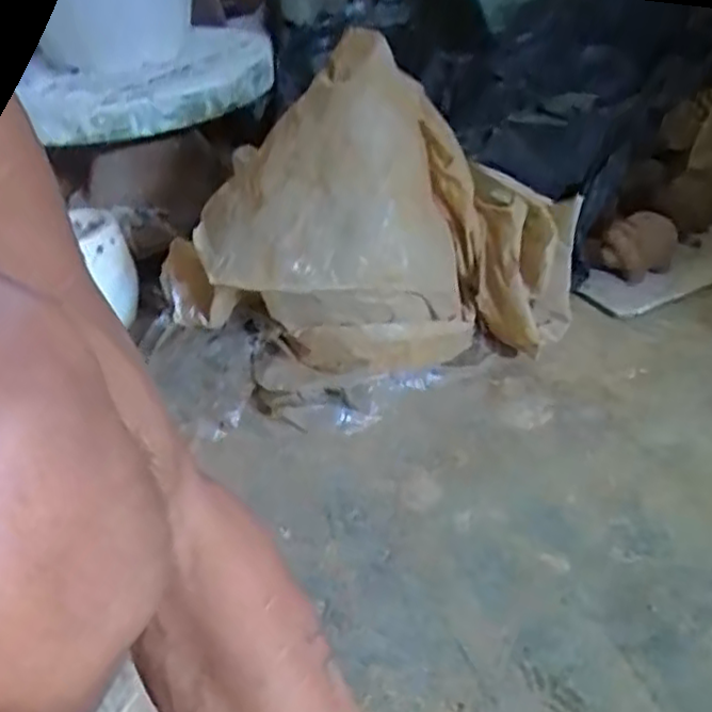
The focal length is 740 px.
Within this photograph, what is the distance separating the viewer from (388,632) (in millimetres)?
604

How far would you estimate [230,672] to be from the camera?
1.084 feet

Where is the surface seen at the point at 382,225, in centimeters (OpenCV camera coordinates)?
(2.6, -12.8, 72.6)

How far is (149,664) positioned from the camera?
1.145 feet

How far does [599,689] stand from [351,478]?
0.302 meters

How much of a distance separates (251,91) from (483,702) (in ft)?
3.058

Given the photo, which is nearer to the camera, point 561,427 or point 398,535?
point 398,535

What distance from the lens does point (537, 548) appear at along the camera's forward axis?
2.141 feet

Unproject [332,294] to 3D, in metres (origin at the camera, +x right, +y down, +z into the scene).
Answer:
(-0.024, -0.061, 0.731)

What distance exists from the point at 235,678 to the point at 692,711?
36.6 centimetres

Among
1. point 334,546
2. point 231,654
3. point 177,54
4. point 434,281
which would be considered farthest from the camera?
point 177,54

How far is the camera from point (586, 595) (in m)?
0.609

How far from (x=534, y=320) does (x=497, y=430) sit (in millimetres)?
138

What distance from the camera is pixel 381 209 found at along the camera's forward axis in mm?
719

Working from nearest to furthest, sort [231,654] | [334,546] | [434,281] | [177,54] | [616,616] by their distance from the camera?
[231,654] → [616,616] → [334,546] → [434,281] → [177,54]

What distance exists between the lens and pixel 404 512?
28.00 inches

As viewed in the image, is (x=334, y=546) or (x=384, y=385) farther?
(x=384, y=385)

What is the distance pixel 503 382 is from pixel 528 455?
127 mm

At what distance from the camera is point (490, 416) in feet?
2.643

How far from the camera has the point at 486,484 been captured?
0.710 metres

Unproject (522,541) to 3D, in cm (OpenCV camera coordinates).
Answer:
(14.9, 16.6, 65.7)

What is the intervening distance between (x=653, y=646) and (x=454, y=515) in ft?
0.649

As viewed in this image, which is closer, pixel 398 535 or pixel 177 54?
pixel 398 535
